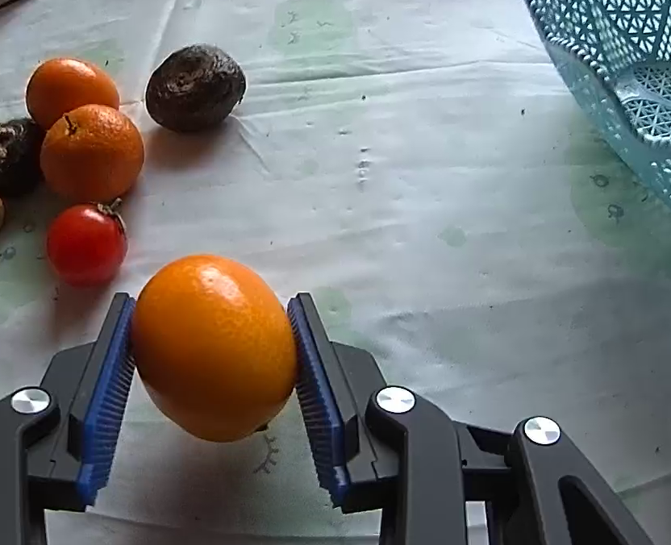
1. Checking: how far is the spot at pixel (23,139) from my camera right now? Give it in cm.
17.1 cm.
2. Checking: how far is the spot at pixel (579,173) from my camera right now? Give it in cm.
16.8 cm.
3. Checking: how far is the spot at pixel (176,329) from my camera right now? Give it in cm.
9.7 cm.
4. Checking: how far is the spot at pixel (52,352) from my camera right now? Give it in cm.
14.0 cm.
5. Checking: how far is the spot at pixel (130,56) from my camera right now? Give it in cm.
22.8 cm.
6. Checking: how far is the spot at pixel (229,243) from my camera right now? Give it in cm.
16.1 cm.
